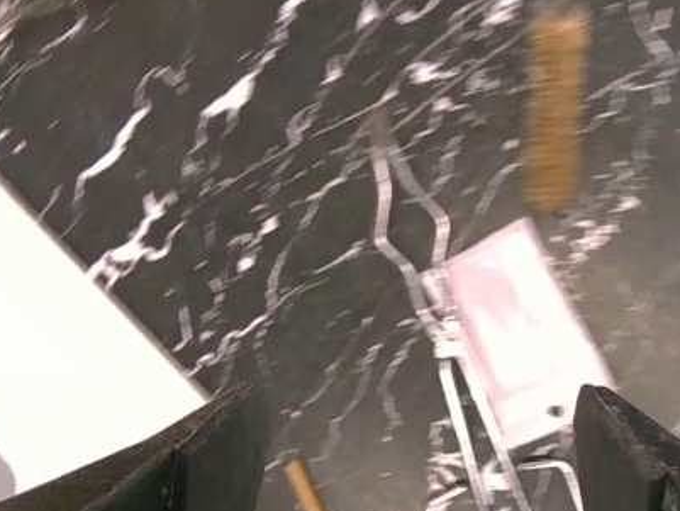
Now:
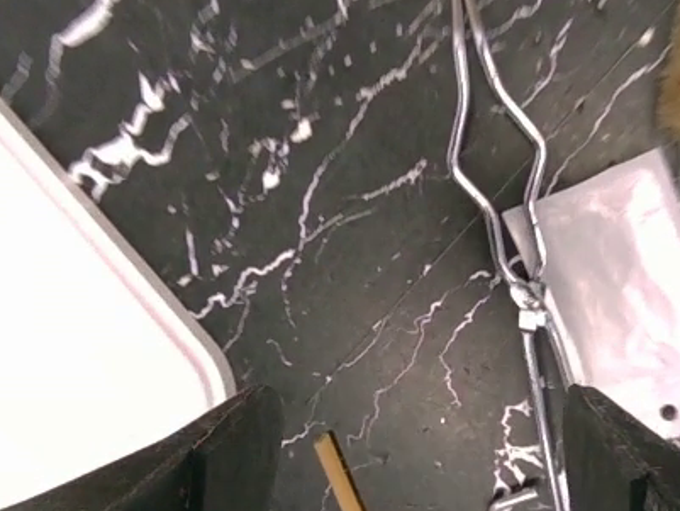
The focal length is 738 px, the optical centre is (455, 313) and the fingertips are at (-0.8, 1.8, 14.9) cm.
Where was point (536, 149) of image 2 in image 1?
[441, 226]
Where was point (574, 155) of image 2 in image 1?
[471, 228]
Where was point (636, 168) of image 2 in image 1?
[512, 233]
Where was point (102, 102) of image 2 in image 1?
[116, 216]
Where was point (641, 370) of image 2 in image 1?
[532, 381]
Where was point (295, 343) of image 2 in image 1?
[269, 388]
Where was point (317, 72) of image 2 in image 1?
[279, 183]
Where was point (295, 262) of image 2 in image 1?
[267, 324]
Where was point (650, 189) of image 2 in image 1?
[524, 247]
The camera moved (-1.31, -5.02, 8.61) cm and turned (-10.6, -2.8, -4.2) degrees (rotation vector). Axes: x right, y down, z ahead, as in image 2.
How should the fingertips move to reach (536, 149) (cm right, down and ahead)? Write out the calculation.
Same point in image 1: (441, 226)
Lens distortion: small
Corrected for the turn = (441, 226) rotated by (10.6, 2.8, 4.2) degrees = (489, 83)
Disparity in y = 83 − 149 = -66 px
Pixels from centre = 83 − 313 = -230 px
Depth = (focal length × move down − pixels from centre × move ahead) ÷ disparity = (738 × (-5.02) − (-230) × 8.61) ÷ (-66) = (-3704.76 − (-1980.3)) ÷ (-66) = -1724.46 ÷ (-66) = 26.1 cm
Right of the camera = (x − centre x) × depth ÷ focal length = (536 − 455) × 26.1 ÷ 738 = 2.9 cm
Down from the camera = (y − centre y) × depth ÷ focal length = (149 − 313) × 26.1 ÷ 738 = -5.8 cm
From the fingertips = (right, down, depth) − fingertips = (2.9, -5.8, 26.1) − (-0.8, 1.8, 14.9) = (3.7, -7.6, 11.2) cm
Between the fingers? no
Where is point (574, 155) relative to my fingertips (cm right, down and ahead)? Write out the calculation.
Same point in image 1: (471, 228)
Lens distortion: small
Corrected for the turn = (471, 228) rotated by (10.6, 2.8, 4.2) degrees = (520, 88)
Disparity in y = 88 − 155 = -67 px
Pixels from centre = 88 − 313 = -225 px
Depth = (focal length × move down − pixels from centre × move ahead) ÷ disparity = (738 × (-5.02) − (-225) × 8.61) ÷ (-67) = (-3704.76 − (-1937.25)) ÷ (-67) = -1767.51 ÷ (-67) = 26.4 cm
Right of the camera = (x − centre x) × depth ÷ focal length = (574 − 455) × 26.4 ÷ 738 = 4.3 cm
Down from the camera = (y − centre y) × depth ÷ focal length = (155 − 313) × 26.4 ÷ 738 = -5.7 cm
From the fingertips = (right, down, depth) − fingertips = (4.3, -5.7, 26.4) − (-0.8, 1.8, 14.9) = (5.1, -7.5, 11.5) cm
Between the fingers? no
